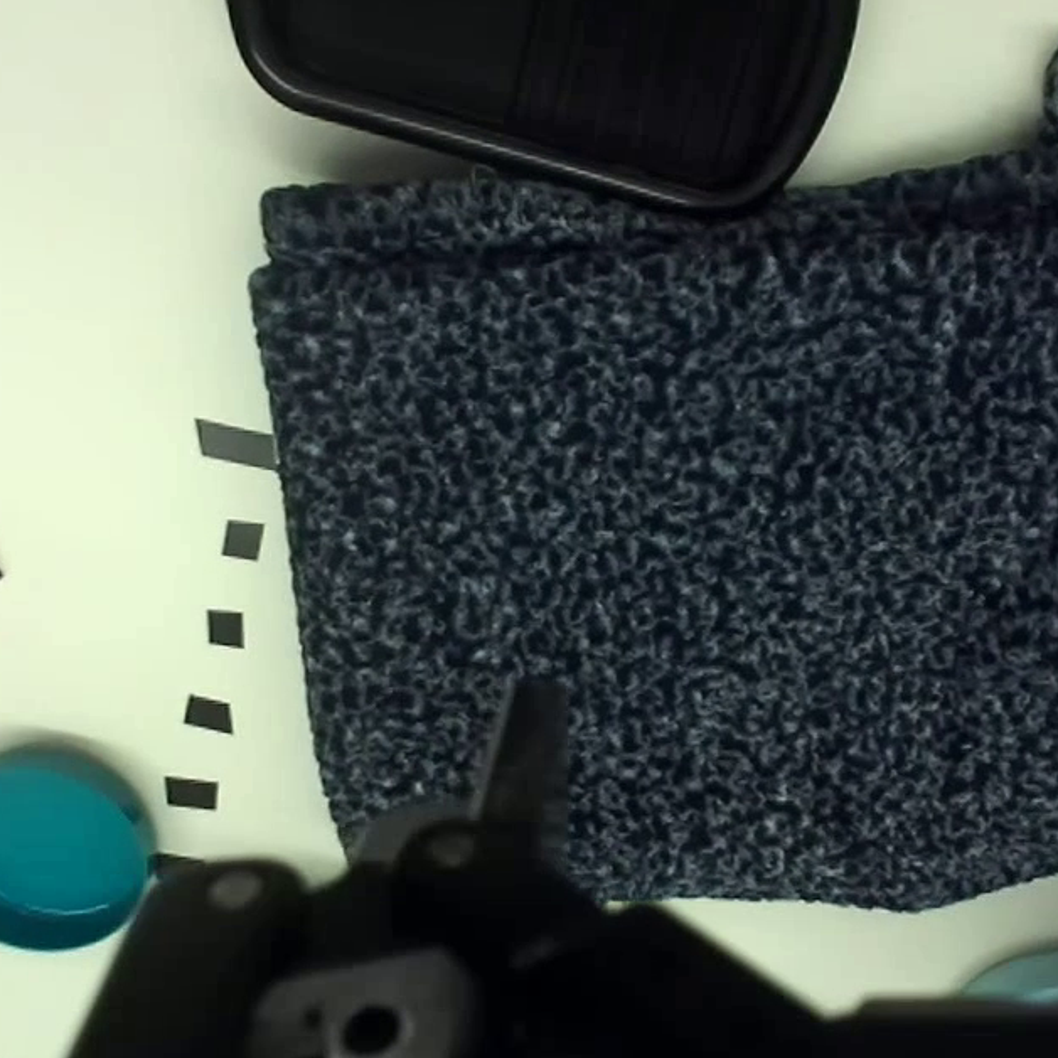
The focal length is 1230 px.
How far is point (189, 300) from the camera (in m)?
0.58
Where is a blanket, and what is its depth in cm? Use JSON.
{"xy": [801, 514], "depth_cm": 55.9}
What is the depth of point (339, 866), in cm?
70.1
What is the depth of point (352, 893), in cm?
11.6
